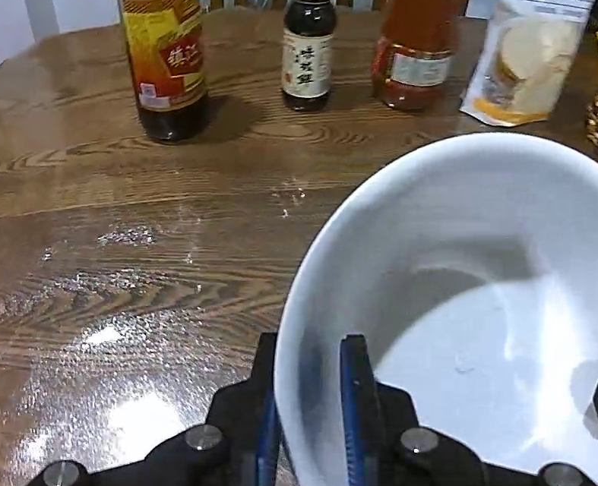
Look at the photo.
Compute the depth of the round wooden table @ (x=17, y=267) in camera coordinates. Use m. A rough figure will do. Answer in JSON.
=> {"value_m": 0.30}
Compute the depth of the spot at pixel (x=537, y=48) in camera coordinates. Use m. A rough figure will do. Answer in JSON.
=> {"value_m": 0.35}
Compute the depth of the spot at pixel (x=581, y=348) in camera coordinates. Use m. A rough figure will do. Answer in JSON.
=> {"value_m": 0.13}
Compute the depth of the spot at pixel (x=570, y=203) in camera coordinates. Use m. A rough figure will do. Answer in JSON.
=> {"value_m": 0.12}
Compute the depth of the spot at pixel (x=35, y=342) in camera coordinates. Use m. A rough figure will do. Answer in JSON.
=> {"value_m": 0.26}
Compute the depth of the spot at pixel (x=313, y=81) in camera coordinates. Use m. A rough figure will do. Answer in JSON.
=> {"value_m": 0.39}
